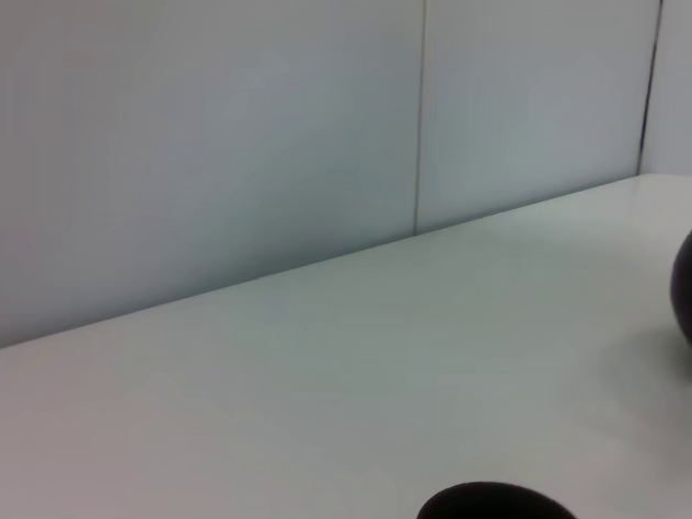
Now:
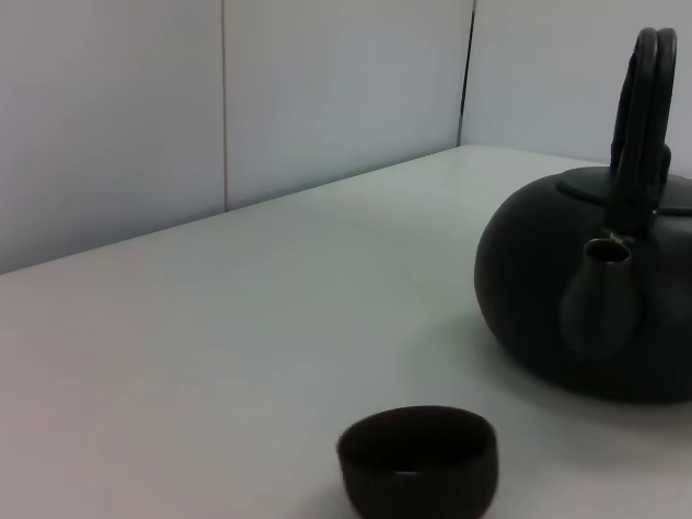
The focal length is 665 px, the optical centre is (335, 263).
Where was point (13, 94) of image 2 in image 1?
[261, 136]
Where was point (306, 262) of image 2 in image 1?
[496, 279]
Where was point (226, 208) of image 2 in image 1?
[415, 232]
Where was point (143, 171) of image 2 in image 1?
[351, 198]
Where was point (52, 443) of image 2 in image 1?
[312, 407]
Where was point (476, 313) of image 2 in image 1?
[672, 327]
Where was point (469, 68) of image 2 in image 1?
[651, 97]
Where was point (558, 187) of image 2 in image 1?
out of view
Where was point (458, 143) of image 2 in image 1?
[638, 172]
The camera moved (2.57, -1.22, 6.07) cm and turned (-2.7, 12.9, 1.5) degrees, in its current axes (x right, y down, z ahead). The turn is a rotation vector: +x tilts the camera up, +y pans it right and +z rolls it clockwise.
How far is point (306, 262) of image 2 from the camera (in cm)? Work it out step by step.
In image 1: (496, 279)
Lens distortion: small
Without the rotation = (496, 279) rotated by (2.7, -12.9, -1.5) degrees = (343, 245)
Shift in x = 343 - 306 = 37 px
Pixels from centre = 343 - 335 = 8 px
Depth = (focal length * move right - pixels from centre * move ahead) / shift = (665 * 2.57 - 8 * 6.07) / 37 = (1709.05 - 48.56) / 37 = 1660.49 / 37 = 44.9 cm
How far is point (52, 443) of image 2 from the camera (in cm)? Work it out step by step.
In image 1: (312, 407)
Lens distortion: small
Without the rotation = (312, 407) rotated by (2.7, -12.9, -1.5) degrees = (163, 381)
Shift in x = 163 - 52 = 111 px
Pixels from centre = 163 - 335 = -172 px
Depth = (focal length * move right - pixels from centre * move ahead) / shift = (665 * 2.57 - (-172) * 6.07) / 111 = (1709.05 - (-1044.04)) / 111 = 2753.09 / 111 = 24.8 cm
